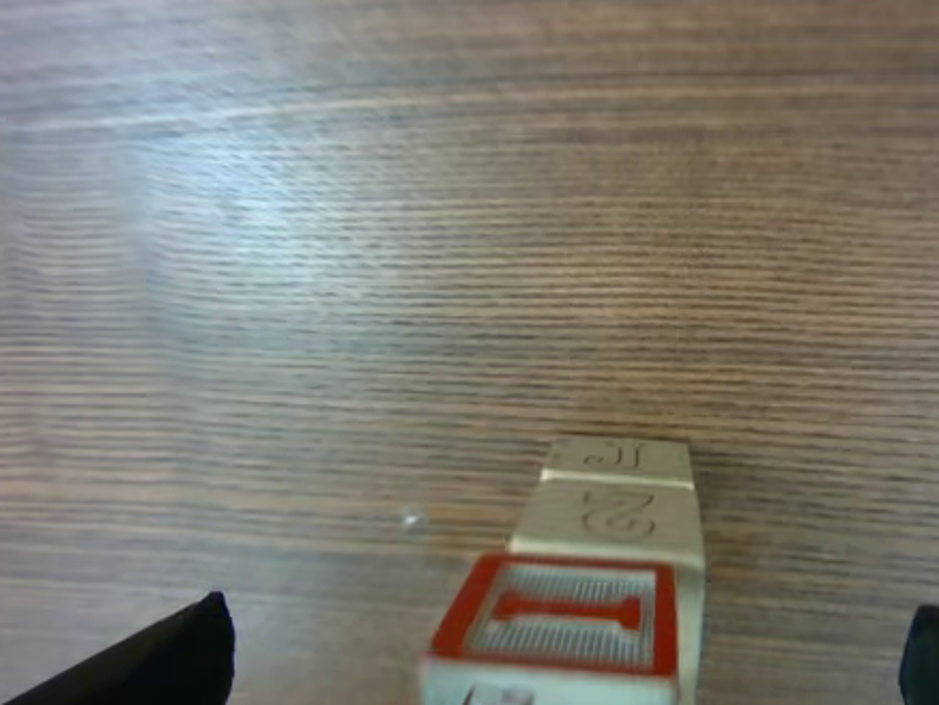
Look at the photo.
The range from the camera to the tower seen at <564, 622> is 9 cm.
